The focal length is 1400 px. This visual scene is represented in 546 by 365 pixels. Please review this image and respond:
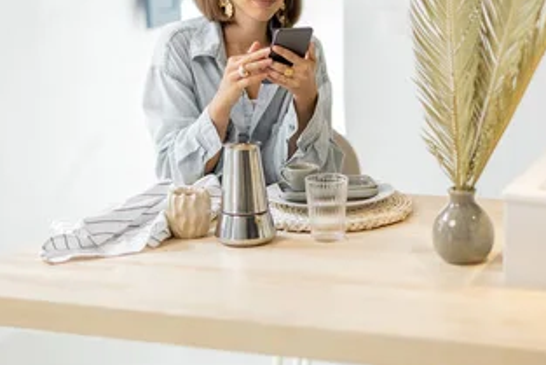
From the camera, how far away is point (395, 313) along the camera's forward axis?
2.14 meters

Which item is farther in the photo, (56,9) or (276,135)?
(56,9)

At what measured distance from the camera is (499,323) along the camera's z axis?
2.08m

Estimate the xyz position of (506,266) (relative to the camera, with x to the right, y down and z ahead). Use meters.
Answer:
(0.38, 0.14, 2.26)

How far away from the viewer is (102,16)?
18.2 feet

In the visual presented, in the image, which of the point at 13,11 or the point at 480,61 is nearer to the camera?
the point at 480,61

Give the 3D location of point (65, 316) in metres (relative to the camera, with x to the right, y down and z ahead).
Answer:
(-0.33, 0.21, 2.25)

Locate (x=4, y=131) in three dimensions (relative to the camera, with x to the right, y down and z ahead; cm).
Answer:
(-91, -17, 484)

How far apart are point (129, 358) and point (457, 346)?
2.60 m

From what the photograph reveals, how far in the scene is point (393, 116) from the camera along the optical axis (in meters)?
4.69

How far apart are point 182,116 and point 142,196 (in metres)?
0.60

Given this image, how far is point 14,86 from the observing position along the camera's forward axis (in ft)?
16.1

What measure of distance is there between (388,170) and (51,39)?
1.35 meters

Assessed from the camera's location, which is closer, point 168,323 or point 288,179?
point 168,323

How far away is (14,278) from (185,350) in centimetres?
216

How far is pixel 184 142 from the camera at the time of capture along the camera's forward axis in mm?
3105

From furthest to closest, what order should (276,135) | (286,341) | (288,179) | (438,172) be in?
1. (438,172)
2. (276,135)
3. (288,179)
4. (286,341)

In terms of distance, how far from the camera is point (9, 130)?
4.87 meters

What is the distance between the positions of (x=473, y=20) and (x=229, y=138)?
1178mm

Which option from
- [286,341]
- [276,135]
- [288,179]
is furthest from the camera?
[276,135]

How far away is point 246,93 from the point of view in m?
3.42

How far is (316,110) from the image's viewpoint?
3.22m

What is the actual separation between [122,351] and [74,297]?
233 centimetres
